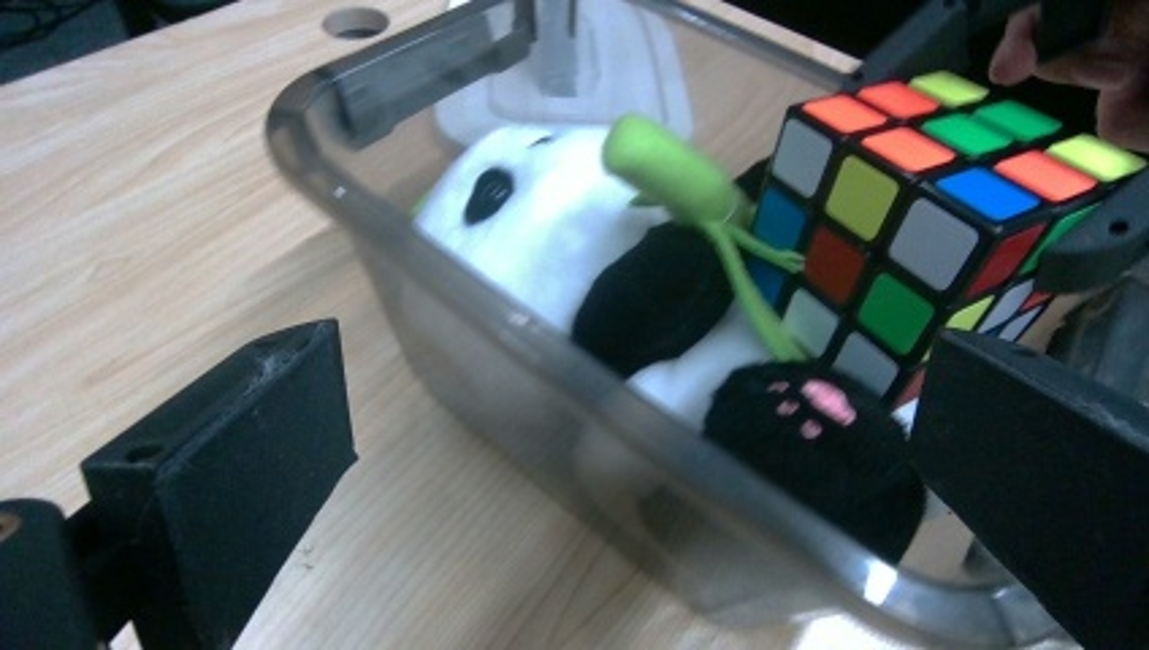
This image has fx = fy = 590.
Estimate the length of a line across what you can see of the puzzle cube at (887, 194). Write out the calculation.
Physical size ≈ 7.6 cm
Edge pixels: (783, 123), (1047, 304)
Size in the image = √((1047 - 783)² + (304 - 123)²) = 320 px
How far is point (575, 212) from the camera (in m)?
0.193
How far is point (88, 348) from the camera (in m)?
0.268
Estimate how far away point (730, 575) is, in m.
0.165
